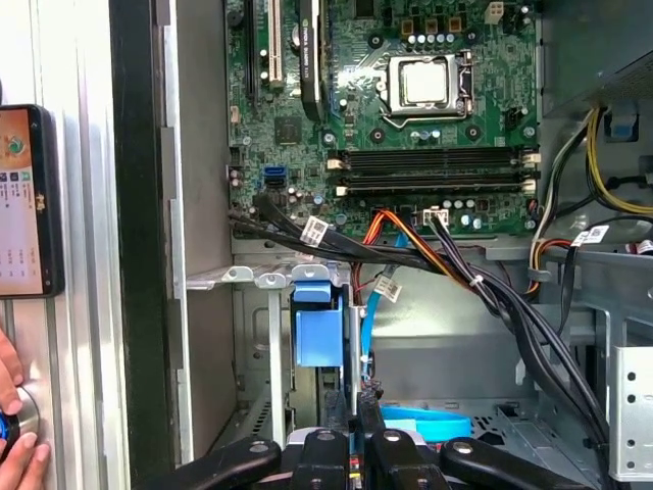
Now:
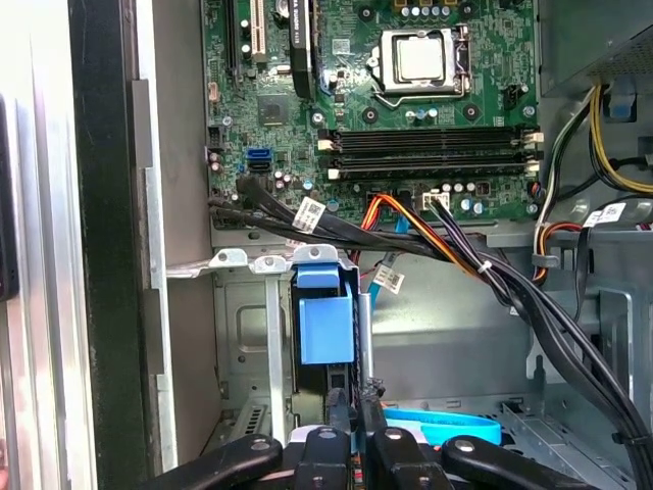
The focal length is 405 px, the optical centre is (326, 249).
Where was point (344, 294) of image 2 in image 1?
[336, 307]
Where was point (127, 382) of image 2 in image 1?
[153, 375]
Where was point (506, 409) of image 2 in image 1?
[500, 412]
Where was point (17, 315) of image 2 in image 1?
[63, 309]
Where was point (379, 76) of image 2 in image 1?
[386, 99]
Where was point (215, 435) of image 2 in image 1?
[232, 422]
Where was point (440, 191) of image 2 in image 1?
[440, 208]
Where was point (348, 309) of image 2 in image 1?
[338, 321]
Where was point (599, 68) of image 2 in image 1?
[594, 95]
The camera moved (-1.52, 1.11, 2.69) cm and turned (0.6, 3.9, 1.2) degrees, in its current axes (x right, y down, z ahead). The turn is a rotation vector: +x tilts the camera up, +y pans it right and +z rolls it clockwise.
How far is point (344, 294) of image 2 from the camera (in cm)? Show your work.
Same point in image 1: (336, 307)
Lens distortion: small
With the camera's turn undone = (336, 307) rotated by (-0.6, -3.9, -1.2) degrees = (310, 311)
Parallax in x = 310 − 344 = -34 px
Pixels from centre = 310 − 326 = -16 px
Depth = (focal length × move right − pixels from centre × move ahead) ÷ parallax = (405 × (-1.52) − (-16) × 2.69) ÷ (-34) = (-615.6 − (-43.04)) ÷ (-34) = -572.56 ÷ (-34) = 16.8 cm
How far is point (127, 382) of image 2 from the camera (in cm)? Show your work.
Same point in image 1: (153, 375)
Lens distortion: small
With the camera's turn undone = (153, 375) rotated by (-0.6, -3.9, -1.2) degrees = (122, 388)
Parallax in y = 388 − 382 = 6 px, too small to triangulate
Estimated depth ≈ 14.2 cm
